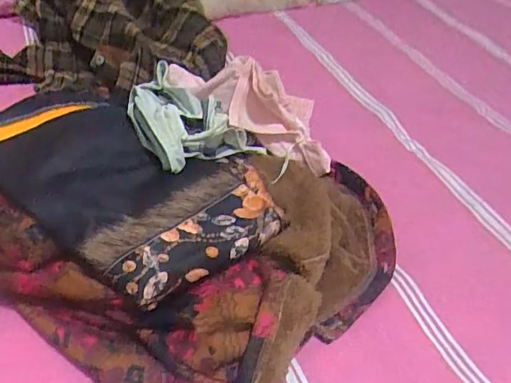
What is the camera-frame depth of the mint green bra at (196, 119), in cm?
61.2
